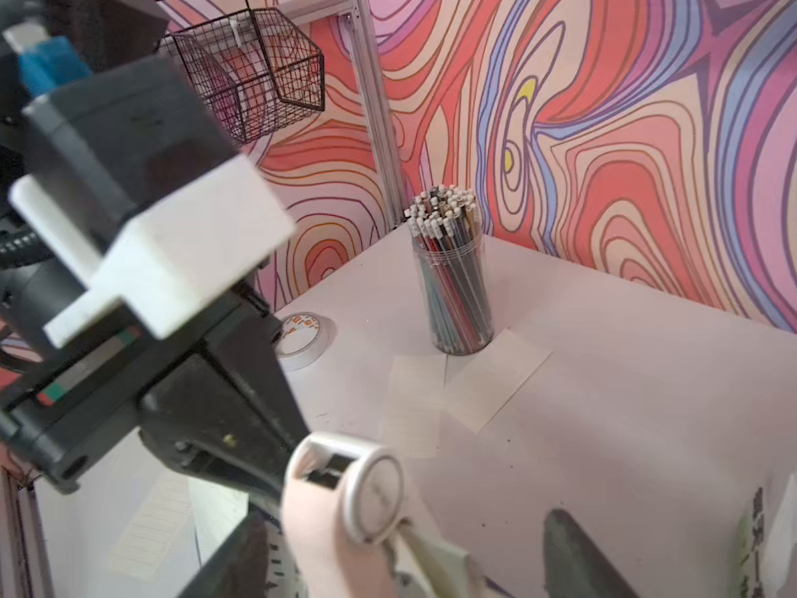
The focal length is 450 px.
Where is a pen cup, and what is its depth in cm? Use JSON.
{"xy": [459, 309], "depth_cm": 53.9}
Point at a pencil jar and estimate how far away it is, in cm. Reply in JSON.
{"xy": [445, 228], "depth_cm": 47.9}
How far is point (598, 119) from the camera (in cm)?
57.5
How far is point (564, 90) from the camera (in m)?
0.589
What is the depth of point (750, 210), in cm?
50.0
